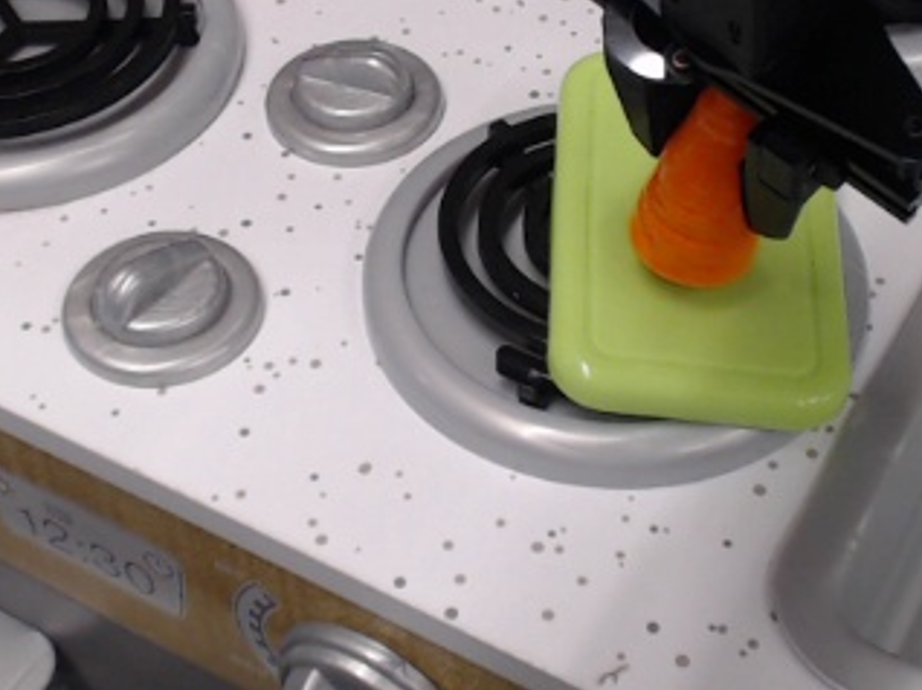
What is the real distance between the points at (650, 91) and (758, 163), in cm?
3.5
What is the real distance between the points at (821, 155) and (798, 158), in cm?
0.5
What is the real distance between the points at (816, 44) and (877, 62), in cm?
1.3
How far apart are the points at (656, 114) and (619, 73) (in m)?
0.02
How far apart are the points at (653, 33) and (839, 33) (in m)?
0.04
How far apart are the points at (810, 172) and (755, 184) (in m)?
0.02
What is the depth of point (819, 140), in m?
0.37
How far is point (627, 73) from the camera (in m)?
0.40
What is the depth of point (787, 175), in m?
0.38
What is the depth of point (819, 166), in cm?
37.7
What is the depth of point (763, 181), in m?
0.39
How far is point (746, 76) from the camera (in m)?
0.36
